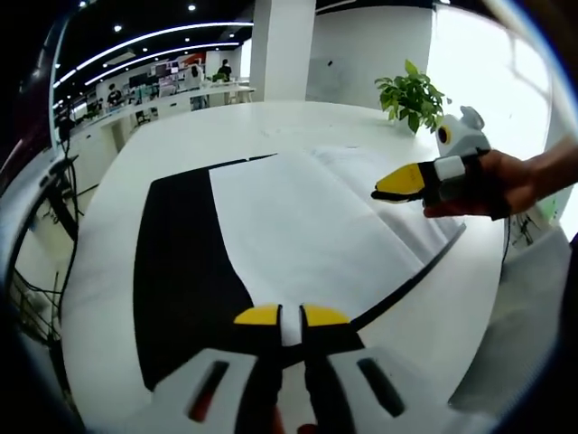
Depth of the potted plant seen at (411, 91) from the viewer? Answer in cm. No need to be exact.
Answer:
approximately 60 cm
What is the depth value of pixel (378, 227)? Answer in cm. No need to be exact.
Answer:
approximately 21 cm
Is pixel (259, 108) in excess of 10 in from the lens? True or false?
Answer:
true
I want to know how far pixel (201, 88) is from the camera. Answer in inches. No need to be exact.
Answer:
approximately 88 in
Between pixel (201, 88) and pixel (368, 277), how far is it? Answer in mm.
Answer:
approximately 3271 mm
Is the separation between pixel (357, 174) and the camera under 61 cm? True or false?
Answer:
true
